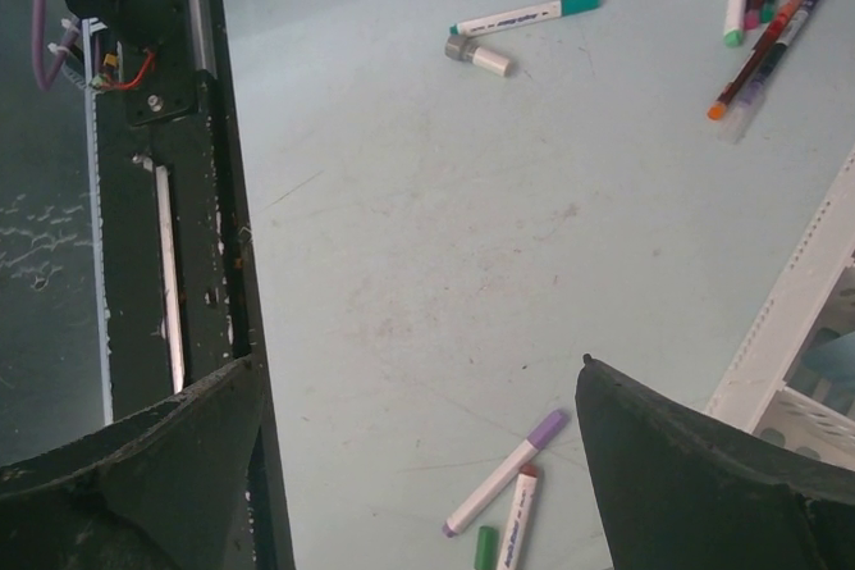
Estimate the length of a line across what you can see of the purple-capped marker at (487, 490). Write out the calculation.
Actual size ≈ 12.6 cm
Endpoints: (445, 534), (565, 411)
Size in the image = sqrt((565 - 445)^2 + (534 - 411)^2) = 172 px
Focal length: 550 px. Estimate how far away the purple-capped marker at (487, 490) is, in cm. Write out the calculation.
Depth = focal length * actual size / size in the image = 550 * 12.6 / 172 = 40.3 cm
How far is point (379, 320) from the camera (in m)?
0.45
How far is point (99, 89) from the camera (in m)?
0.53
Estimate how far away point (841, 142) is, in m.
0.40
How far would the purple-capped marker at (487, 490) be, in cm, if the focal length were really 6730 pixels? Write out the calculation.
Depth = focal length * actual size / size in the image = 6730 * 12.6 / 172 = 493.0 cm
